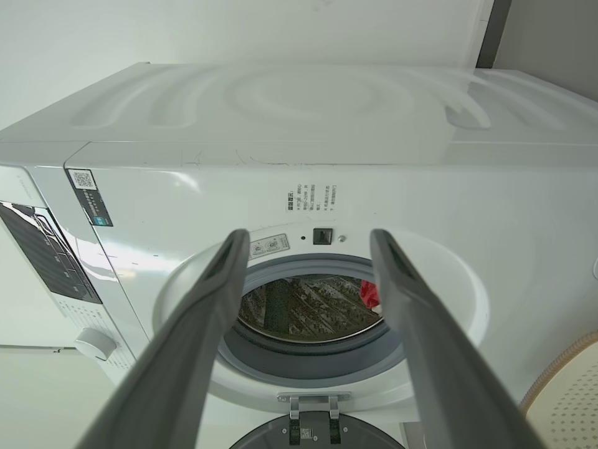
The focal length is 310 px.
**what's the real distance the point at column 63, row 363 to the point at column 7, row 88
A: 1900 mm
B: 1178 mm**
B

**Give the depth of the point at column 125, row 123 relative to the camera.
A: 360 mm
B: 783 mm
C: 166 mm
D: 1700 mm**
A

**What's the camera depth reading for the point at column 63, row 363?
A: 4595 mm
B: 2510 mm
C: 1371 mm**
C

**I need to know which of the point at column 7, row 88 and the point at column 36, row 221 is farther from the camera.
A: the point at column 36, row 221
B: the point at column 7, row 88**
B

